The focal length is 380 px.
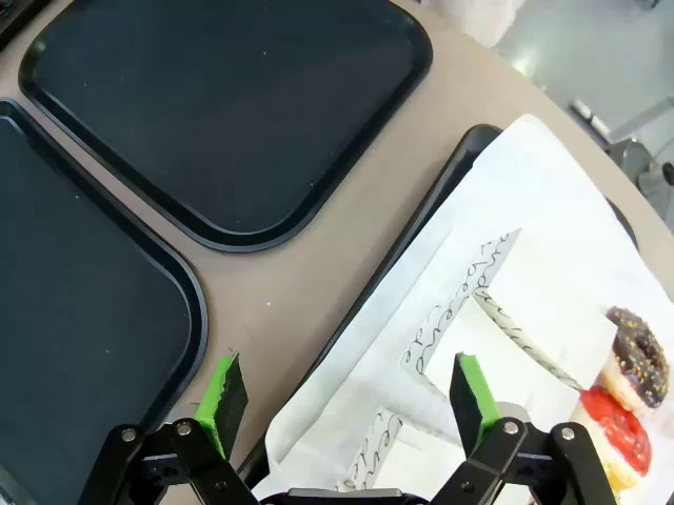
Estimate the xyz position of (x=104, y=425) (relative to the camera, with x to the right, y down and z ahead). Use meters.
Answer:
(-0.165, 0.117, 0.217)

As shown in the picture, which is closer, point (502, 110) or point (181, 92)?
point (181, 92)

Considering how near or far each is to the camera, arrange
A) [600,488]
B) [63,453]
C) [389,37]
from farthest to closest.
[389,37] → [63,453] → [600,488]

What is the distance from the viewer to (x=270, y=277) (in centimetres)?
24.9

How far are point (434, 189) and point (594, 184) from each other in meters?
0.173

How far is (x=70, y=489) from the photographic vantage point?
0.201 m

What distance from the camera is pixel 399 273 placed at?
0.238 meters

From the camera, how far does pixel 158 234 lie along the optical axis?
242 mm

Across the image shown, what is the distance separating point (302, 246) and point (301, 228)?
0.012 m

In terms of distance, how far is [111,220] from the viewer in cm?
23.8

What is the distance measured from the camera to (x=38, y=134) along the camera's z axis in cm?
23.7

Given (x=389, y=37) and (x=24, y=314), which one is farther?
(x=389, y=37)

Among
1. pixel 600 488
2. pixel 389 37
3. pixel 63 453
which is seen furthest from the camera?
pixel 389 37

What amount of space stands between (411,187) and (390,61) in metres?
0.111

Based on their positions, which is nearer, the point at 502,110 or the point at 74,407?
the point at 74,407

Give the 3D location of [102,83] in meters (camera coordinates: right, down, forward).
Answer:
(-0.195, -0.146, 0.250)

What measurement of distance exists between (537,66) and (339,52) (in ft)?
4.191

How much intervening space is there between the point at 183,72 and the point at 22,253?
19.2 centimetres

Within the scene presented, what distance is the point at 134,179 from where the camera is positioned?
24.4 cm

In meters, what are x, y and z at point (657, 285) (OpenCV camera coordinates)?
(0.292, 0.023, 0.260)

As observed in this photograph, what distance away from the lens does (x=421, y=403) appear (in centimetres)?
21.8

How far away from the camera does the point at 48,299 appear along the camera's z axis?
0.224 meters
